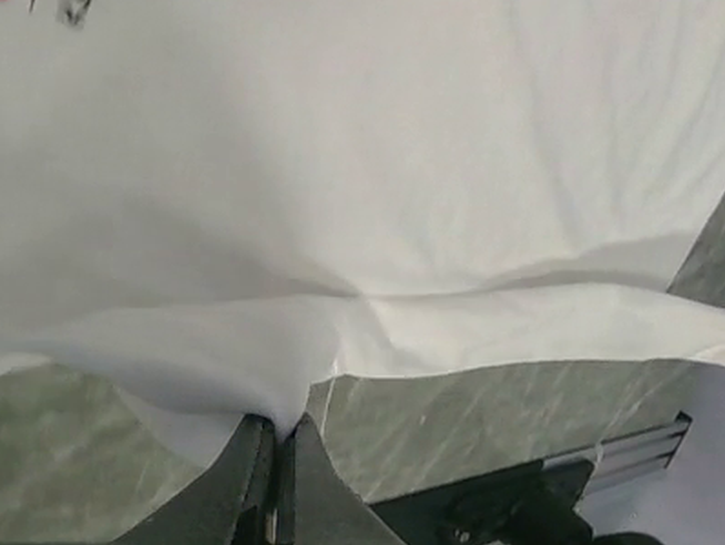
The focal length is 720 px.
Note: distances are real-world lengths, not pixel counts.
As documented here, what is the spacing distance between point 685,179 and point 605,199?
0.320 ft

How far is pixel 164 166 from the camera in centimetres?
31.1

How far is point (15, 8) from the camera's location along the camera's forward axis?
0.251 metres

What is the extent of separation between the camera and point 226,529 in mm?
82

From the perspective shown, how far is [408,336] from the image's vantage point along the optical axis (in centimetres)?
44.5

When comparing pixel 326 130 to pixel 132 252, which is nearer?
pixel 132 252

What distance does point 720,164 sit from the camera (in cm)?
59.9

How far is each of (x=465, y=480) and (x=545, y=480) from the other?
115mm

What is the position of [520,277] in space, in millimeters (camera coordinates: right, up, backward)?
(109, -5, -506)

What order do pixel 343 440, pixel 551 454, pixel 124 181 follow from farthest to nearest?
1. pixel 551 454
2. pixel 343 440
3. pixel 124 181

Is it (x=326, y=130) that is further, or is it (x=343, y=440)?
(x=343, y=440)

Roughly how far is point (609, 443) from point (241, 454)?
0.695 meters

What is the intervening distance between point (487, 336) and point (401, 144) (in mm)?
163

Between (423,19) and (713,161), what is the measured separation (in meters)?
0.340

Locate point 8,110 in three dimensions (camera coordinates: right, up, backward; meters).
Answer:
(-0.132, 0.060, -0.263)

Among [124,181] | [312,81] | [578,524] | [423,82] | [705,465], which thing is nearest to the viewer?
[124,181]

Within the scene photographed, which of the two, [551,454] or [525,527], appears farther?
[551,454]

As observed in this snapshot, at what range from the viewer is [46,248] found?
293 millimetres

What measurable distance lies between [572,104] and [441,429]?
9.61 inches

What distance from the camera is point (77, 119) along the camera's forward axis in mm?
280

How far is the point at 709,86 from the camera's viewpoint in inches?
21.19

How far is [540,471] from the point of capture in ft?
2.165

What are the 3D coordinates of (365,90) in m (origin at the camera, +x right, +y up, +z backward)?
(0.001, 0.088, -0.358)
